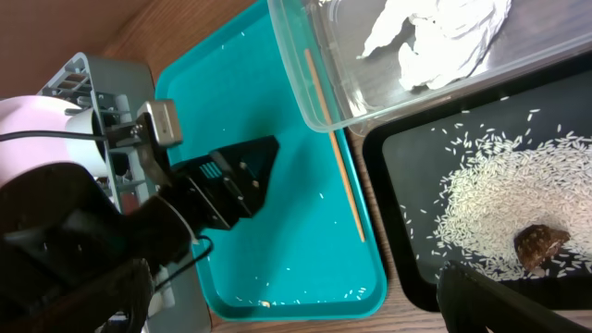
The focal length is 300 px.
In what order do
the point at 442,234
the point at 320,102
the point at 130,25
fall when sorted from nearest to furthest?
1. the point at 320,102
2. the point at 442,234
3. the point at 130,25

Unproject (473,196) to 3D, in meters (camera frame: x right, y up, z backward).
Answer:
(0.175, -0.031, -0.291)

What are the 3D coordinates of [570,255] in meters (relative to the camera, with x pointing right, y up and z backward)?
(0.240, -0.078, -0.258)

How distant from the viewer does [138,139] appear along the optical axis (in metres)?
0.26

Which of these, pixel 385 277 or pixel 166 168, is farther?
pixel 385 277

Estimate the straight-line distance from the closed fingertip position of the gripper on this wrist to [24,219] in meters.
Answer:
0.16

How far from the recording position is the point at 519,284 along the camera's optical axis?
10.94 inches

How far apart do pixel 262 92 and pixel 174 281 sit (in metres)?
0.32

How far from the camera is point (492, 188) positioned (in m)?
0.28

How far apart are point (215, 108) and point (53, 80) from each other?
30.6 centimetres

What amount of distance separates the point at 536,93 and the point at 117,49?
2.184ft

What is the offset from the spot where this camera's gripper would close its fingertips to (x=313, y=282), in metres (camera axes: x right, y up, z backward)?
(0.026, -0.118, -0.297)

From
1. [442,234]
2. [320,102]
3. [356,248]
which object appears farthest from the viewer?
[356,248]

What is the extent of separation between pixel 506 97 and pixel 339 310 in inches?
11.53

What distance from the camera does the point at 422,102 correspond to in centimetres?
30.3

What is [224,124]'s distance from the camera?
44.9cm

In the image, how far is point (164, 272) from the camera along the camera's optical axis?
0.24 meters

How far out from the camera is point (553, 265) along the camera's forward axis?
26.4cm

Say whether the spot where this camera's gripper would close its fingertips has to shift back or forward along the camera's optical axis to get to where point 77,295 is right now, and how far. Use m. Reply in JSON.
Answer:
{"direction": "back", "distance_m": 0.027}

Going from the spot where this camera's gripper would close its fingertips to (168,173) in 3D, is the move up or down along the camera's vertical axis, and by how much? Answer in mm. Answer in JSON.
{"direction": "up", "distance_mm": 28}

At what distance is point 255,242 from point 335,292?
0.433ft

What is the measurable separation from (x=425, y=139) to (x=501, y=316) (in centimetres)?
26.7

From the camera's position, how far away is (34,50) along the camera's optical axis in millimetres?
584

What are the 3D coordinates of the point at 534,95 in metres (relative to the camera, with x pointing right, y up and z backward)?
(0.212, 0.061, -0.262)

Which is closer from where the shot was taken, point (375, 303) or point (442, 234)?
point (442, 234)

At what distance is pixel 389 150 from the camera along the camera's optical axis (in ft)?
1.08

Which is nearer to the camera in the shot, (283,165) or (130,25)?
(283,165)
